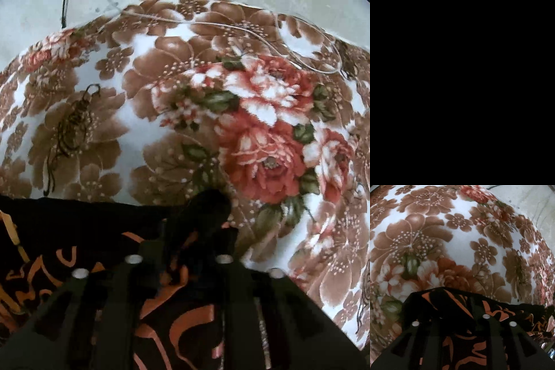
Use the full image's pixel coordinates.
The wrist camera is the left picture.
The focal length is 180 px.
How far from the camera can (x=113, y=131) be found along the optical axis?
23.0 cm

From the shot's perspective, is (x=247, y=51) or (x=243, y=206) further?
(x=247, y=51)

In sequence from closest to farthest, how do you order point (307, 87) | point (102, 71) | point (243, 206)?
point (243, 206), point (307, 87), point (102, 71)

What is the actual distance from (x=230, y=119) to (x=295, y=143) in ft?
0.356

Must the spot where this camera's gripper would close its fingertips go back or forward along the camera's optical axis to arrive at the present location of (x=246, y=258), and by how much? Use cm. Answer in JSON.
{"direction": "forward", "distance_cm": 5.2}

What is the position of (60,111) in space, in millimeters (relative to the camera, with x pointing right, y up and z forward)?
(-237, 141, 249)

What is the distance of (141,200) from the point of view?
205 mm

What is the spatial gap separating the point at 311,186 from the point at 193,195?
16.4 centimetres

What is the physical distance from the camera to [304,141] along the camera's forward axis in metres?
0.218

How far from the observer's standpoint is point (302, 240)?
17.7cm

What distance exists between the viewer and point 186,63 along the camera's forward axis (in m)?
0.243

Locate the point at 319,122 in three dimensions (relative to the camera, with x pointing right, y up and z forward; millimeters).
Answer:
(235, 107, 220)

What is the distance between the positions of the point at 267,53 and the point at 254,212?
29.8 cm

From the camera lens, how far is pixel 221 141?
223mm

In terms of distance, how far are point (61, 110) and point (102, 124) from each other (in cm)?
11.9

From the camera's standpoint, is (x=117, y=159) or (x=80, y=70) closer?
(x=117, y=159)

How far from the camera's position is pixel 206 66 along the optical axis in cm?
23.3

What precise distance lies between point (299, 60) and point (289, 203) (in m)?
0.308

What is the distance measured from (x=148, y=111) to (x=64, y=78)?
25.5 cm

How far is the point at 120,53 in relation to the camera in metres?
0.254

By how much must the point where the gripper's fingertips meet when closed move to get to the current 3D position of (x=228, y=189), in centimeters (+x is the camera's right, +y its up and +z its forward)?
(5.5, 3.1, 7.5)

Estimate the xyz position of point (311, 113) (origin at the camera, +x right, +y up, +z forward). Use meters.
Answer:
(0.222, 0.125, 0.226)

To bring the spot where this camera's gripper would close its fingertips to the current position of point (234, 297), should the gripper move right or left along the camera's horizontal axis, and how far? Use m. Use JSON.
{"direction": "right", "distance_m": 0.021}

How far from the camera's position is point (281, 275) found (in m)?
0.066

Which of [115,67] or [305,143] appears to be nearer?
[305,143]

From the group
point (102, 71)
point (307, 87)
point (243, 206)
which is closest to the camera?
point (243, 206)

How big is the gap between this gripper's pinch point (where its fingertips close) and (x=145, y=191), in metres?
0.095
